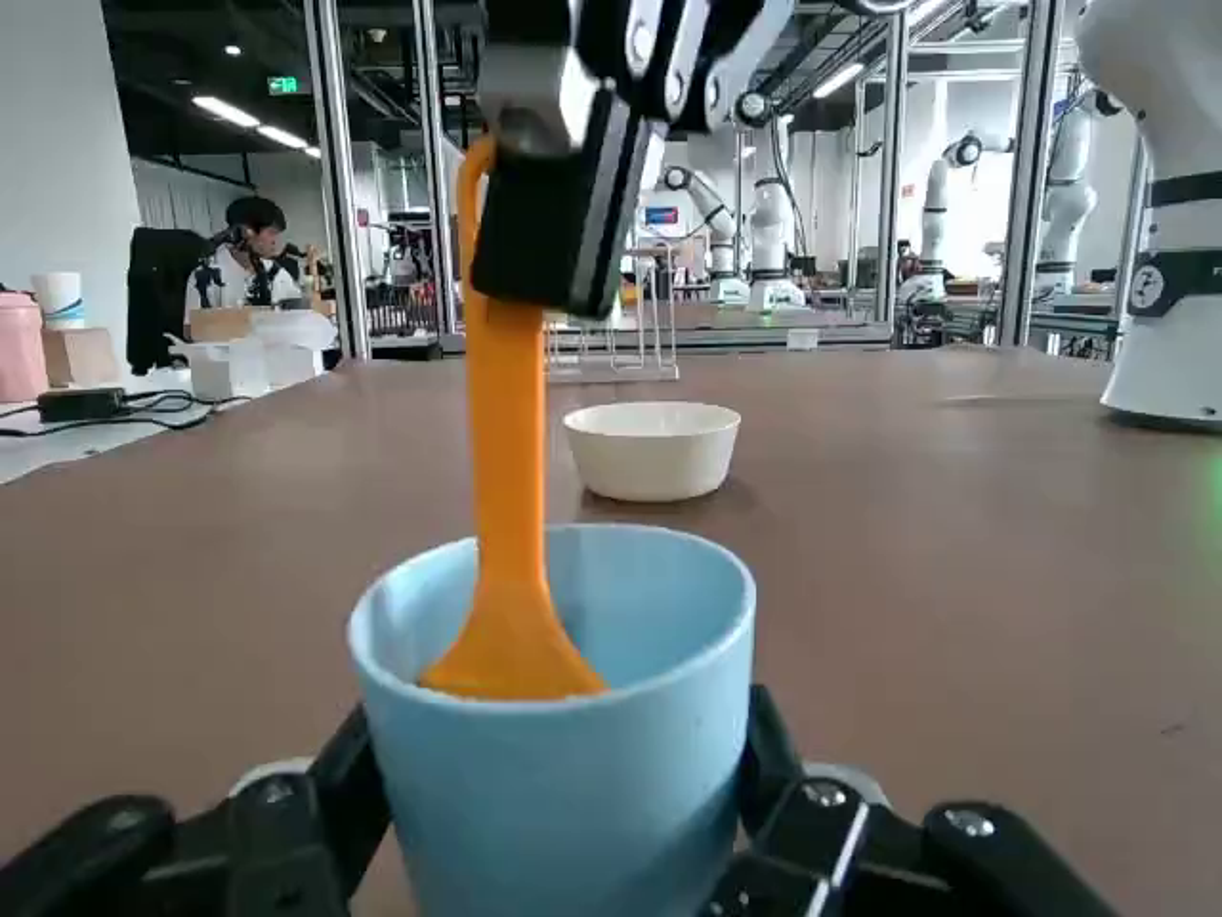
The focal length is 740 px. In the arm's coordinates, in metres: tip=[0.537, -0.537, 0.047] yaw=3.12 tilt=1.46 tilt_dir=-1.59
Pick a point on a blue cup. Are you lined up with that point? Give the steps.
Blue cup: pixel (556, 717)
Going straight down, the gripper lands at: (587, 909)
Offset right in the image ≈ 0.003 m
Offset up in the image ≈ -0.051 m (measured in the arm's xy plane; from this camera angle, the point appears above the landing spot)
Image right, in the arm's axes = (cos(yaw), sin(yaw)) = (cos(3.12), sin(3.12)) = (-1.000, 0.022)
Image up, in the arm's axes = (-sin(yaw), cos(yaw)) = (-0.022, -1.000)
Move = offset right * image right + offset up * image up = 0.003 * (-1.000, 0.022) + (-0.051) * (-0.022, -1.000) = (-0.002, 0.051) m
Goal = tip + move = (0.537, -0.537) + (-0.002, 0.051) = (0.535, -0.486) m
Distance to move = sqrt((-0.002)^2 + 0.051^2) = 0.051 m
Lined up (within 0.02 m)? 0.051 >= 0.02, so no
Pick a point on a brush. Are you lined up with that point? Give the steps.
Brush: pixel (501, 480)
Going straight down, the gripper lands at: (587, 909)
Offset right in the image ≈ -0.008 m
Offset up in the image ≈ -0.020 m (measured in the arm's xy plane; from this camera angle, the point appears above the landing spot)
Image right, in the arm's axes = (cos(yaw), sin(yaw)) = (cos(3.12), sin(3.12)) = (-1.000, 0.022)
Image up, in the arm's axes = (-sin(yaw), cos(yaw)) = (-0.022, -1.000)
Move = offset right * image right + offset up * image up = -0.008 * (-1.000, 0.022) + (-0.020) * (-0.022, -1.000) = (0.008, 0.020) m
Goal = tip + move = (0.537, -0.537) + (0.008, 0.020) = (0.545, -0.517) m
Distance to move = sqrt(0.008^2 + 0.020^2) = 0.022 m
Lined up (within 0.02 m)? 0.022 >= 0.02, so no
